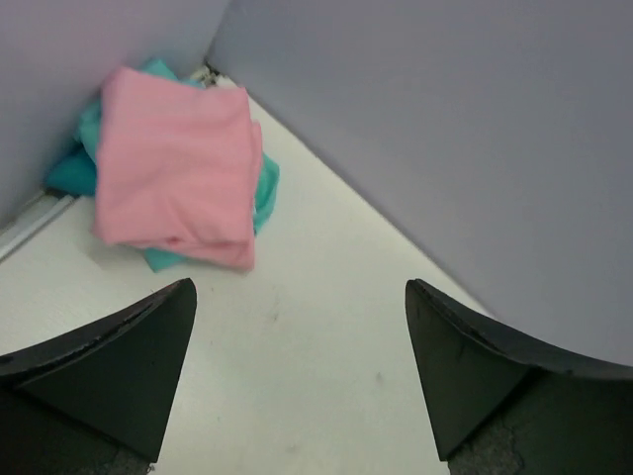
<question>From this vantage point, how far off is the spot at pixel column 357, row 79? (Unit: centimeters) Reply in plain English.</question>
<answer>It's 54.3 centimetres away.</answer>
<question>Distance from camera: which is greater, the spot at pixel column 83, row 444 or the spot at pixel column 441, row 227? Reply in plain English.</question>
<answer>The spot at pixel column 441, row 227.</answer>
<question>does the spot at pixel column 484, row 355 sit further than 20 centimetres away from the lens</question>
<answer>No.</answer>
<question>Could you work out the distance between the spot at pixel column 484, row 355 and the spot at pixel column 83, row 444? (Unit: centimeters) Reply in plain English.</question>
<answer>8.3 centimetres or so.</answer>
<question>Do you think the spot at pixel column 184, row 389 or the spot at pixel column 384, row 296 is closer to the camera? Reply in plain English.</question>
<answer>The spot at pixel column 184, row 389, I think.</answer>
